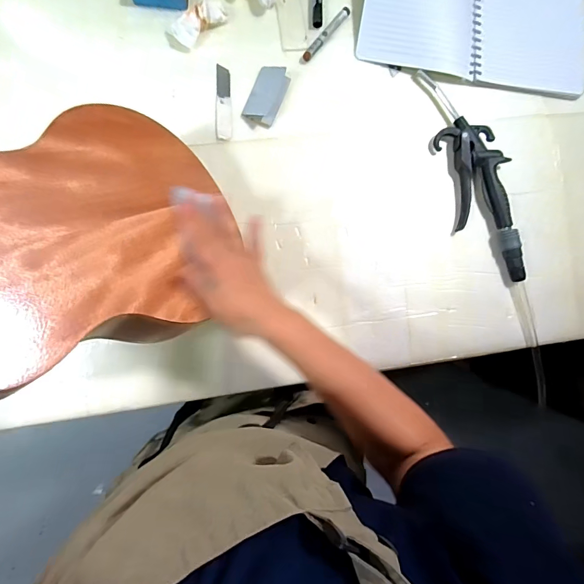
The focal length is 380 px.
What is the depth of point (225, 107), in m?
0.49
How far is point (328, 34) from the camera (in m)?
0.51
